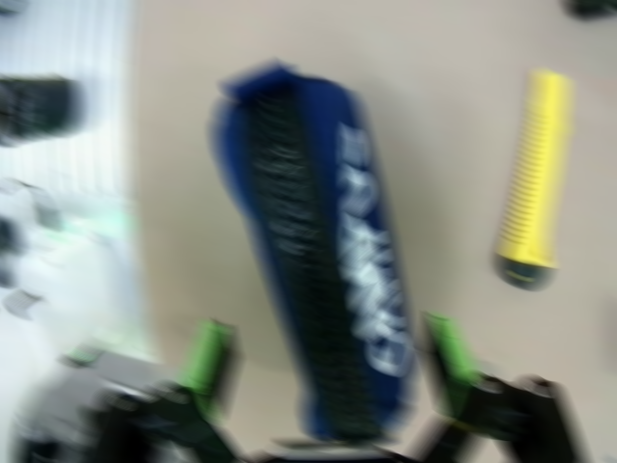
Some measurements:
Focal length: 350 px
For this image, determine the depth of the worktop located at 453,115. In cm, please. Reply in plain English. The photo places the worktop located at 453,115 at a depth of 19.4cm.
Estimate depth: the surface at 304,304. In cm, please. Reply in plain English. Measured from the camera, the surface at 304,304 is 13.7cm away.
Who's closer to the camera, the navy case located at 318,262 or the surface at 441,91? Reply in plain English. Between the surface at 441,91 and the navy case located at 318,262, the nearer to the camera turns out to be the navy case located at 318,262.
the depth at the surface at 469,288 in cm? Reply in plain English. In camera coordinates, the surface at 469,288 has a depth of 22.7cm.
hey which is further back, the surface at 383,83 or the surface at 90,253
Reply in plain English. Of the two, the surface at 383,83 and the surface at 90,253, the farther is the surface at 90,253.
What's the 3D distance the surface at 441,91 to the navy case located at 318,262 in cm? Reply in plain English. The vector from the surface at 441,91 to the navy case located at 318,262 has a length of 13.7cm.
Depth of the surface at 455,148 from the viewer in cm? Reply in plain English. The camera's distance to the surface at 455,148 comes out to 20.0cm.
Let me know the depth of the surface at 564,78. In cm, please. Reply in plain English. The surface at 564,78 is at a depth of 16.8cm.
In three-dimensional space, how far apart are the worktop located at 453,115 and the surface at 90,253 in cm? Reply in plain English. Going straight from the worktop located at 453,115 to the surface at 90,253 covers 40.3cm.
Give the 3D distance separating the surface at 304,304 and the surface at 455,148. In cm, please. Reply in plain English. The Euclidean distance from the surface at 304,304 to the surface at 455,148 measures 13.9cm.
